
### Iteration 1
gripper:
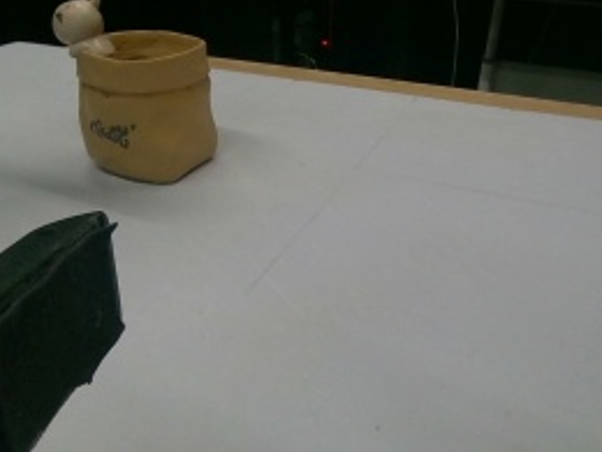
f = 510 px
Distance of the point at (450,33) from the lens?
160.1 cm.


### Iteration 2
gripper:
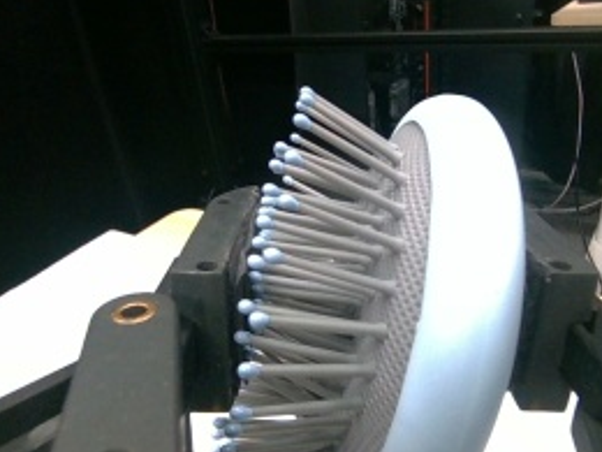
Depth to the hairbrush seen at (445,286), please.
7.0 cm.

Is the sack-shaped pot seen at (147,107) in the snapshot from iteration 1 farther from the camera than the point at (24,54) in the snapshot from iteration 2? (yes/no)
No.

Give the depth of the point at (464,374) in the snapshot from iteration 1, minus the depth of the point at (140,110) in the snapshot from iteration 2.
-119.9 cm.

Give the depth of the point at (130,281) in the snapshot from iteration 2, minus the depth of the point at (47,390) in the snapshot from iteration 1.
39.8 cm.

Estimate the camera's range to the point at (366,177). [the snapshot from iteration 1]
31.5 cm.

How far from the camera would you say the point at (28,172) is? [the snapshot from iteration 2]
117.4 cm.

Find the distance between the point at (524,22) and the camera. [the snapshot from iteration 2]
129.8 cm.

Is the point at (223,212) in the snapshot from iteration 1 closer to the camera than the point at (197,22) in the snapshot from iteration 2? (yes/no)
Yes.

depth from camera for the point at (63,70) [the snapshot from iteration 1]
53.0 cm.

